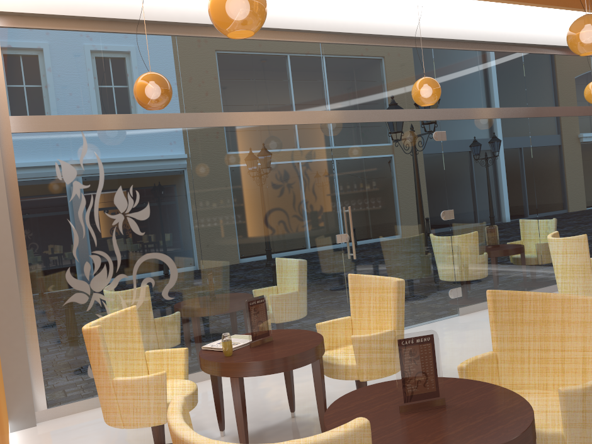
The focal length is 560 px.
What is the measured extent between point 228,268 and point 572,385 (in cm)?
351

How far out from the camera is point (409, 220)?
266 inches

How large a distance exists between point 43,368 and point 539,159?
22.1 ft

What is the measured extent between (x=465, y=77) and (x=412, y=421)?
19.4 feet

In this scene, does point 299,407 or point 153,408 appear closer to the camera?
point 153,408

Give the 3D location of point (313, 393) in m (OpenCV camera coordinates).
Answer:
(0.15, 1.47, 4.77)

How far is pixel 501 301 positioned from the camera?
3.13 m

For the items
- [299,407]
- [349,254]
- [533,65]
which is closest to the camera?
[299,407]

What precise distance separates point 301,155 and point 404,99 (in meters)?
1.61

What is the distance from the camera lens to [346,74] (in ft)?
21.0

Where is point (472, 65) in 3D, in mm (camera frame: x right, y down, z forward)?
(2316, -2055, 7321)

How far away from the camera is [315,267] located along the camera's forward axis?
614cm

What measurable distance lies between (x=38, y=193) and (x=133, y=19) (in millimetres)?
1822

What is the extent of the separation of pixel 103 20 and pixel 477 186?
4855 millimetres

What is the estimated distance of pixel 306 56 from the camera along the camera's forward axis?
6164mm

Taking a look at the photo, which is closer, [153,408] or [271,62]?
[153,408]

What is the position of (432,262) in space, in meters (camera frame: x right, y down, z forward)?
(1.69, 0.51, 6.91)

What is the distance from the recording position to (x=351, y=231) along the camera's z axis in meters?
6.30

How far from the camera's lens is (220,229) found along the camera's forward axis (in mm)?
5644

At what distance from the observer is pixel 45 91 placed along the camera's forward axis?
16.2 feet

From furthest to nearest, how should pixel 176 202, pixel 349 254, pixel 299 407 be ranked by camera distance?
pixel 349 254, pixel 176 202, pixel 299 407

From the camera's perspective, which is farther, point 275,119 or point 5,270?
point 275,119

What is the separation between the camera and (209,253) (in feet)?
18.3
